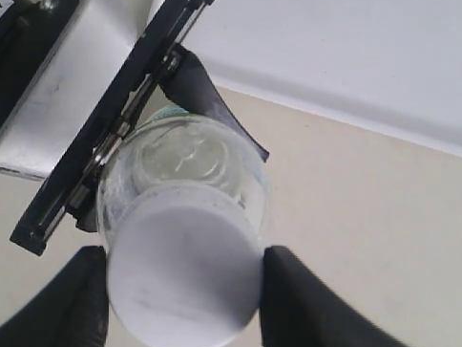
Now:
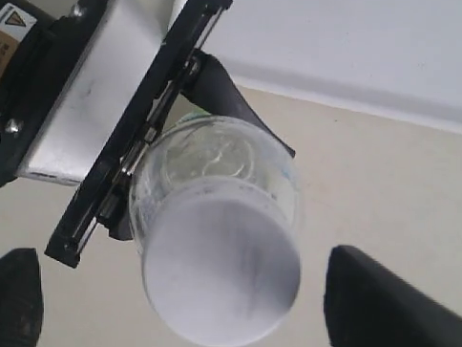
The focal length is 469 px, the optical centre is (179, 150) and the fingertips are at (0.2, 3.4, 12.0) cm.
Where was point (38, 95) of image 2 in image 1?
[5, 86]
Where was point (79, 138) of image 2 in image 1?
[45, 134]
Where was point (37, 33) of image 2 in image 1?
[12, 17]
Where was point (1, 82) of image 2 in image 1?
out of view
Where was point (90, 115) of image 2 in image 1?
[57, 111]
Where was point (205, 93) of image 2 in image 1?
[183, 89]
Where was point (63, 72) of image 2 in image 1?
[32, 64]
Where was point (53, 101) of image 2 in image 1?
[20, 96]
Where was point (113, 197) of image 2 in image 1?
[83, 188]
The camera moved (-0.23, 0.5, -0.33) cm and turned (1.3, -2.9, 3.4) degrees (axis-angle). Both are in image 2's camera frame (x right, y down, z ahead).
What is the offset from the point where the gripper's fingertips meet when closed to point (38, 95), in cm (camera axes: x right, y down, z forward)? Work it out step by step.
Same point in image 1: (5, 86)
Lens distortion: small, but the point shifts too little to triangulate reliably
Estimated depth ≈ 16.6 cm
Right of the camera = (x - centre x) * depth / focal length = (38 - 179) * 16.6 / 469 = -5.0 cm
Down from the camera = (y - centre y) * depth / focal length = (95 - 150) * 16.6 / 469 = -1.9 cm
From the fingertips = (right, down, depth) - fingertips = (-5.0, -1.9, 16.6) - (0.2, 3.4, 12.0) = (-5.2, -5.3, 4.6) cm
Would the fingertips close on that exact spot? no
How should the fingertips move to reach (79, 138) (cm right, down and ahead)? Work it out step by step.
Same point in image 1: (45, 134)
Lens distortion: small
With the camera's turn undone = (45, 134) rotated by (-1.3, 2.9, -3.4) degrees = (70, 152)
Parallax in y = 152 - 138 = 14 px
Pixels from centre = 152 - 150 = 2 px
Depth = (focal length * move down - pixels from centre * move ahead) / parallax = (469 * 0.5 - 2 * (-0.33)) / 14 = (234.5 - (-0.66)) / 14 = 235.16 / 14 = 16.8 cm
Right of the camera = (x - centre x) * depth / focal length = (79 - 179) * 16.8 / 469 = -3.6 cm
Down from the camera = (y - centre y) * depth / focal length = (138 - 150) * 16.8 / 469 = -0.4 cm
From the fingertips = (right, down, depth) - fingertips = (-3.6, -0.4, 16.8) - (0.2, 3.4, 12.0) = (-3.8, -3.8, 4.8) cm
Would the fingertips close on that exact spot? no
